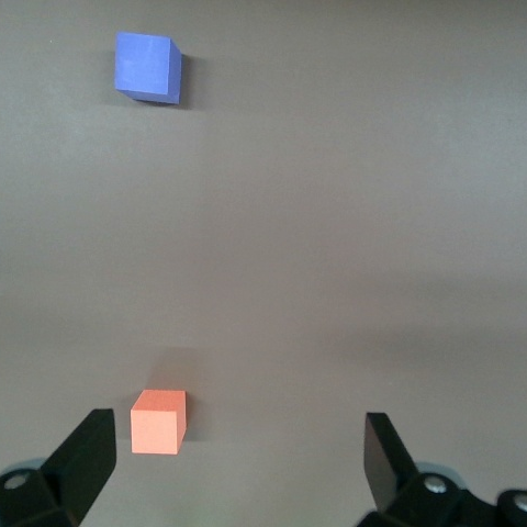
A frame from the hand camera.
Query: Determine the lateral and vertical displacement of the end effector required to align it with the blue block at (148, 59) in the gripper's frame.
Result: left 12.2 cm / up 25.0 cm
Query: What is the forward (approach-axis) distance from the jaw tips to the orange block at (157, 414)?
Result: 37.3 cm
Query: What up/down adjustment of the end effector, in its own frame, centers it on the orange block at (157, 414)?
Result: down 18.0 cm
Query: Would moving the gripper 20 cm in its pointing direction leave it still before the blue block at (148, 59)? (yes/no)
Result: yes
